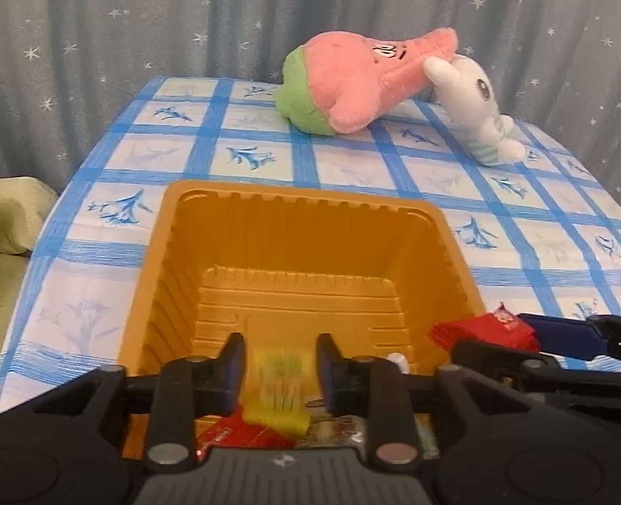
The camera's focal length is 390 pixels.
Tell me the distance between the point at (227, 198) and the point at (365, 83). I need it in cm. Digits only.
24.3
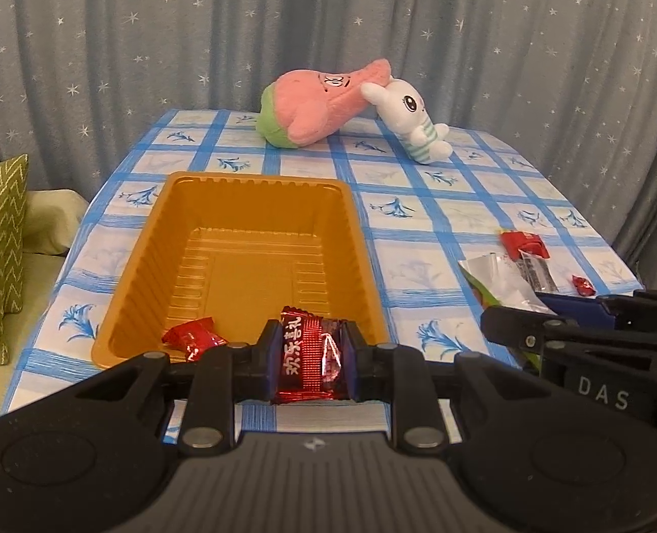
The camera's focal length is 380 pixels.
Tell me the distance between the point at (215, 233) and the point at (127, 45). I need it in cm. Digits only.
58.9
